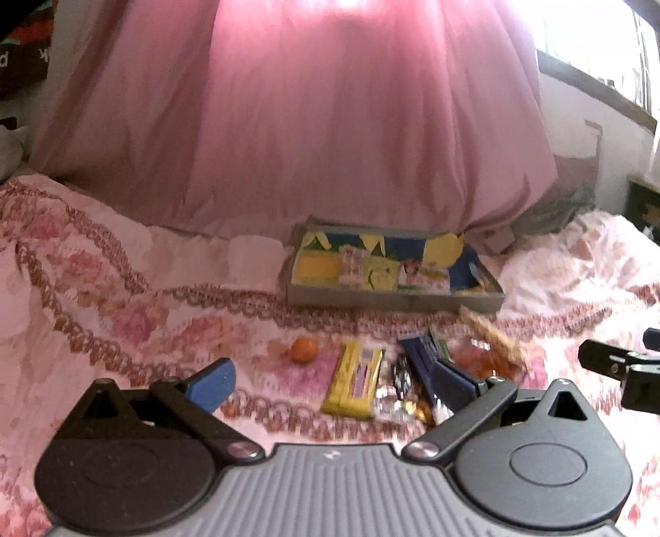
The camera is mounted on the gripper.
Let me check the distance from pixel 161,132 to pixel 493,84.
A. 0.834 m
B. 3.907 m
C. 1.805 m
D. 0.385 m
A
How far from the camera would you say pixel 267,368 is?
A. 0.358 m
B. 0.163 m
A
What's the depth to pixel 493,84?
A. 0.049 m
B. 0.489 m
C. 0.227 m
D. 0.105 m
B
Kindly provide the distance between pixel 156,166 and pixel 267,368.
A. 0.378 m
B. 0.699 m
B
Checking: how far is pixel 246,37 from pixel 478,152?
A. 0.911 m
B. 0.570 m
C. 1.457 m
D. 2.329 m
B
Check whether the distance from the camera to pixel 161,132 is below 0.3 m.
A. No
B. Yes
A
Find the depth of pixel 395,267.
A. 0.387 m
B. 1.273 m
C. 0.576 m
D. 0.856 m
C
